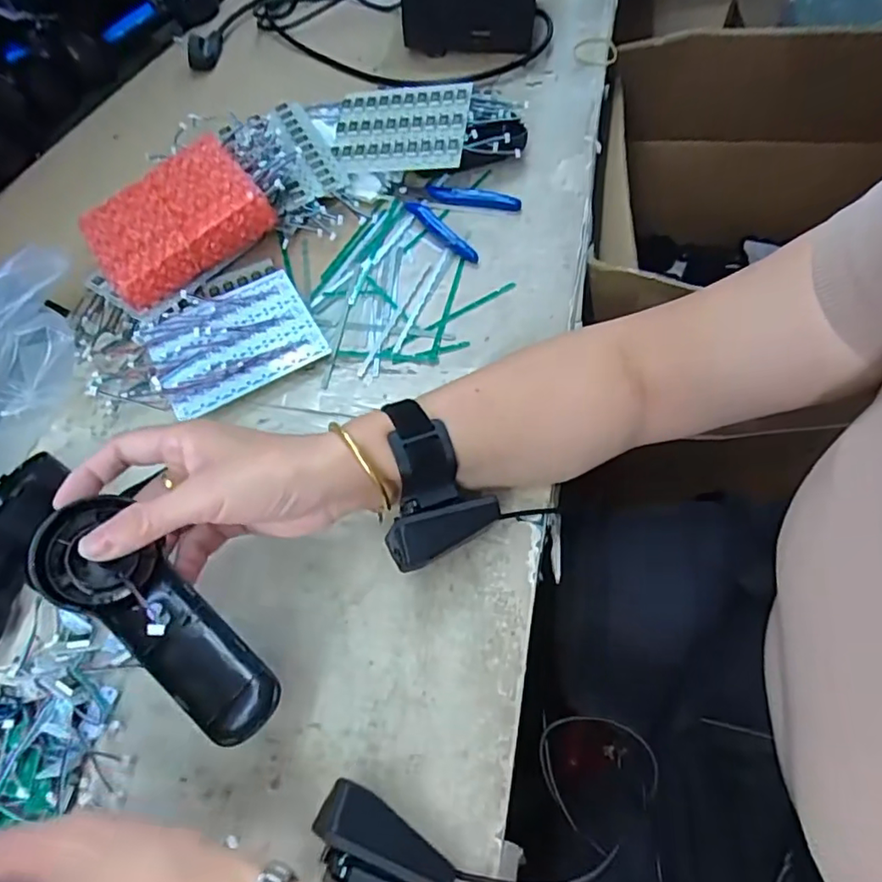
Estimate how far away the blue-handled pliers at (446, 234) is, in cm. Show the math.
Edge pixels: (397, 198), (518, 198)
Physical size across the line of sight ≈ 10.9 cm
Apparent size = 518 − 397 = 121 px
Focal length ≈ 590 px
Distance = focal length × physical size ÷ apparent size = 590 × 10.9 ÷ 121 = 53.1 cm
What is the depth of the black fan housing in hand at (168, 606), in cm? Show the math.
Edge pixels: (48, 516), (274, 710)
Physical size across the line of sight ≈ 15.9 cm
Apparent size = √((274 − 48)² + (710 − 516)²) = 298 px
Distance = focal length × physical size ÷ apparent size = 590 × 15.9 ÷ 298 = 31.5 cm
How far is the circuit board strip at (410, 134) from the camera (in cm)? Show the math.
Edge pixels: (334, 135), (466, 127)
Physical size across the line of sight ≈ 12.4 cm
Apparent size = √((466 − 334)² + (135 − 127)²) = 132 px
Distance = focal length × physical size ÷ apparent size = 590 × 12.4 ÷ 132 = 55.4 cm
